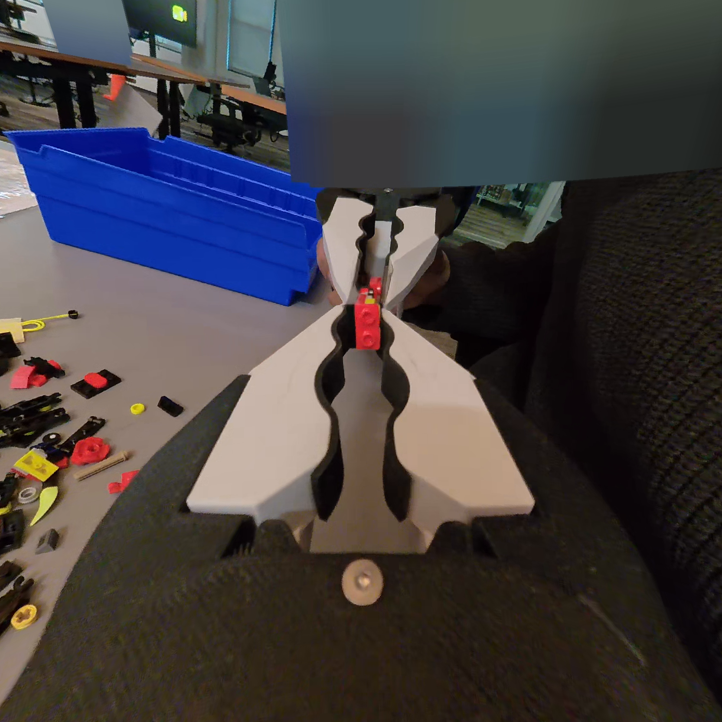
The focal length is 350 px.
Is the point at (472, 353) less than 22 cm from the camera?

no

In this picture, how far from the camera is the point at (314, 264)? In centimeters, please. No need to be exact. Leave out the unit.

41

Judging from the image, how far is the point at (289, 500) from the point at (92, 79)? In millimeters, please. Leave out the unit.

3227

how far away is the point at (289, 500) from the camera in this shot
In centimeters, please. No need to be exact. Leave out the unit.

7

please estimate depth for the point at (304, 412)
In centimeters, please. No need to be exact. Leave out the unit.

9

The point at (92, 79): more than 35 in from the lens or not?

yes

